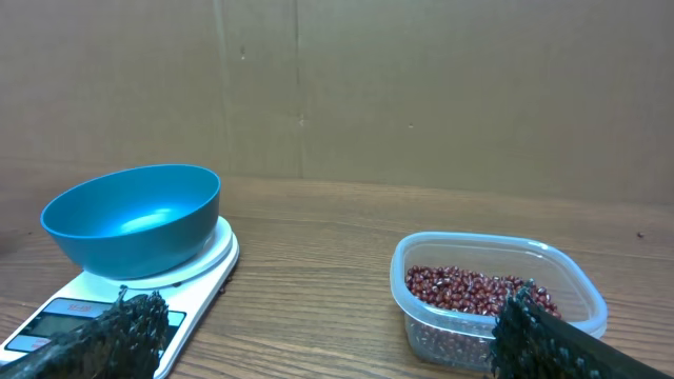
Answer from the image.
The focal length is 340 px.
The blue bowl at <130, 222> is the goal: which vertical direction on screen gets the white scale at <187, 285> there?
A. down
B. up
B
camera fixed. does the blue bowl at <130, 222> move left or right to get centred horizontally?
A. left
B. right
B
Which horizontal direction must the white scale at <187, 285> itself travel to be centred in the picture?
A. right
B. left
A
